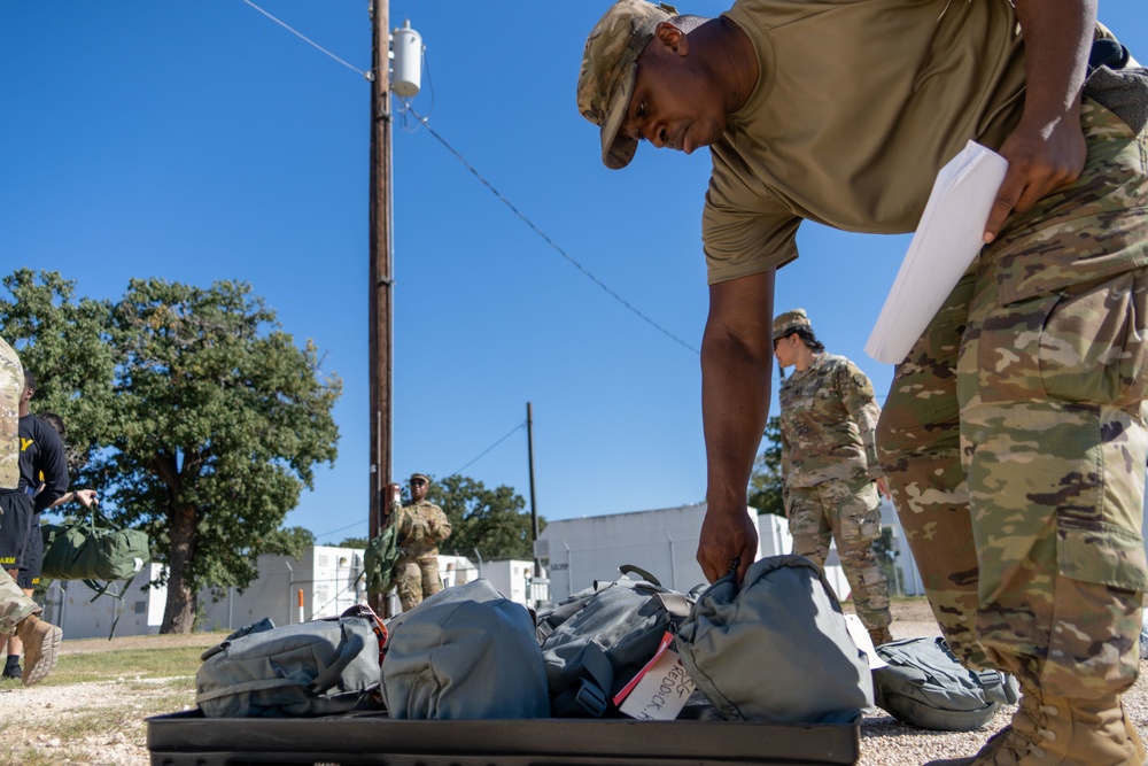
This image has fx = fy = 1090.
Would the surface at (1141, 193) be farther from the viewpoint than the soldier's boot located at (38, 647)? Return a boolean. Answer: false
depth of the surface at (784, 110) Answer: The camera is 2.87 metres from the surface at (784, 110).
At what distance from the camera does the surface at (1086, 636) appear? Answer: 2.36 metres, roughly.
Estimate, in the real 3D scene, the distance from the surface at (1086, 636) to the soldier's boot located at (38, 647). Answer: Around 4.23 metres, point to point.
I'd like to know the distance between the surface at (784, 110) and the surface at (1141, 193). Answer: About 0.88 metres apart.
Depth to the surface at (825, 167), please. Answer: I'd estimate 2.82 metres.
